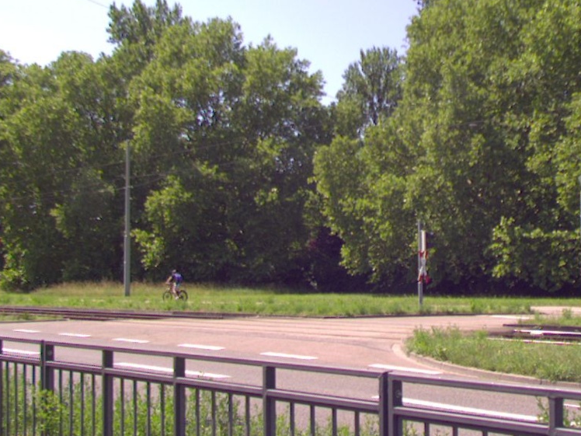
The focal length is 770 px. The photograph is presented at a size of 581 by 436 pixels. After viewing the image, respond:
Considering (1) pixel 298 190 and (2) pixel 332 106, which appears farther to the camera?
(2) pixel 332 106

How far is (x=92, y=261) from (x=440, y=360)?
5687 cm

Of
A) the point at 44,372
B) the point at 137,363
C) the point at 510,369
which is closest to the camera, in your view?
the point at 510,369

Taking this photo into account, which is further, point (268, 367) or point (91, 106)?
point (91, 106)

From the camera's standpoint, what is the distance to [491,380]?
12.0 m

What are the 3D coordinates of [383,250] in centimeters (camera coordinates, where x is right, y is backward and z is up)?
(682, -5641, -232)

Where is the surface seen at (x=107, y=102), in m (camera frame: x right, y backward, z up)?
(-15.87, -70.35, 9.77)

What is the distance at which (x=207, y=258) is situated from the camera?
2486 inches

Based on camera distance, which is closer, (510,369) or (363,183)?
(510,369)

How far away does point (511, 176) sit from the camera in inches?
1952

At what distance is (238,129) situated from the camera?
7307cm

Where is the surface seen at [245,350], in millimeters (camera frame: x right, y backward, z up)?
(-973, -16902, -2818)

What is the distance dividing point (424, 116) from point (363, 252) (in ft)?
32.6

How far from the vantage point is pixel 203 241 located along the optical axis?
216 ft

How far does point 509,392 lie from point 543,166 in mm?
34662

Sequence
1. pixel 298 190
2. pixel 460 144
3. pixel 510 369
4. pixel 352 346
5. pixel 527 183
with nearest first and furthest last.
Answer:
pixel 510 369, pixel 352 346, pixel 460 144, pixel 527 183, pixel 298 190

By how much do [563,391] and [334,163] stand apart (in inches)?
1699

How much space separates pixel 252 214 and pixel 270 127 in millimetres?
7661

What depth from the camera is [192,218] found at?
61.3 meters

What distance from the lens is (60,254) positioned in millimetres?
68728

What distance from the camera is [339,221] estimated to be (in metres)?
52.3

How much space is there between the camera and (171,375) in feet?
41.3

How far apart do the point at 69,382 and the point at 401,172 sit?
43.6 m
